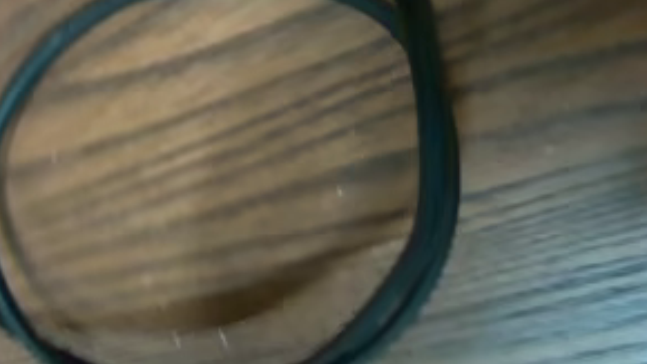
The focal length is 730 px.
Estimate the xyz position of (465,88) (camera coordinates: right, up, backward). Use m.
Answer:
(0.026, 0.017, -0.133)

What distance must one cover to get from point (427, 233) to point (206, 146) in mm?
50

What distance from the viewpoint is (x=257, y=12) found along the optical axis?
0.461 ft

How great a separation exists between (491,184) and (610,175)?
0.070 feet

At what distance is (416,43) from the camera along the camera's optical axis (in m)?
0.131

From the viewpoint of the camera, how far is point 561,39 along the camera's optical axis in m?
0.125

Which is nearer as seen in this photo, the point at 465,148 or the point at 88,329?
the point at 465,148

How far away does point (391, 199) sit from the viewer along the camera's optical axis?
145mm

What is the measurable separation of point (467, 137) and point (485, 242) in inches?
0.85

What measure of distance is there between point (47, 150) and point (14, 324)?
4.9 centimetres

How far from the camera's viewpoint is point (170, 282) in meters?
0.169

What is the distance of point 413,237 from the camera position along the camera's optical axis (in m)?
0.146

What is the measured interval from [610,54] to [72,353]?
0.477 feet

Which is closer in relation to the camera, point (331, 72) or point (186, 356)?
point (331, 72)

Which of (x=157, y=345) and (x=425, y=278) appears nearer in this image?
(x=425, y=278)

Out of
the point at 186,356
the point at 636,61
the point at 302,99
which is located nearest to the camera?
the point at 636,61

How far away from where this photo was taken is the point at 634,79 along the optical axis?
123 mm

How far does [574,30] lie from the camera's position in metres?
0.124

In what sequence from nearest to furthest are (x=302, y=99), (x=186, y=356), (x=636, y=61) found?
(x=636, y=61) < (x=302, y=99) < (x=186, y=356)

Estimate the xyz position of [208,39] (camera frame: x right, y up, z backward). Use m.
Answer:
(-0.023, 0.028, -0.146)

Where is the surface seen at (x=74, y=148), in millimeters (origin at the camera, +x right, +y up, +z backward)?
(-56, 7, -165)

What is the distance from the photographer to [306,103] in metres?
0.144
